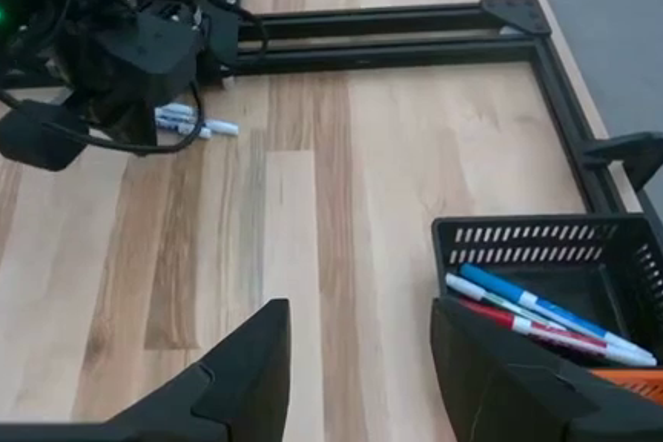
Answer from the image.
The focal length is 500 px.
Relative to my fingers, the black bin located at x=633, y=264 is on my right.
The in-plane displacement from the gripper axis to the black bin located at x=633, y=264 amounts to 22 centimeters to the right and 9 centimeters down.
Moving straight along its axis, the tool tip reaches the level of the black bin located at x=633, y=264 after 23 centimeters.
